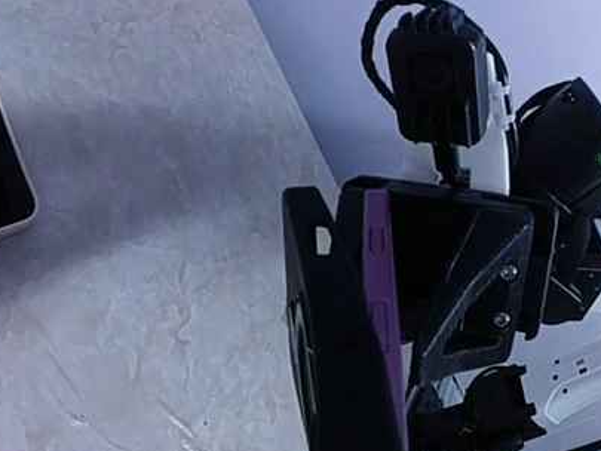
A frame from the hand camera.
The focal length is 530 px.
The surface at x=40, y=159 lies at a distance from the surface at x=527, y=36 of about 23.6 in.
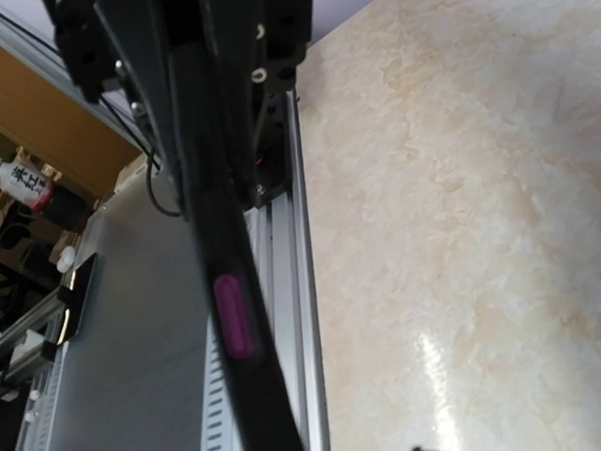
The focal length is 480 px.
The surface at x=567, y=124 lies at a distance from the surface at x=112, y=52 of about 12.2 in.
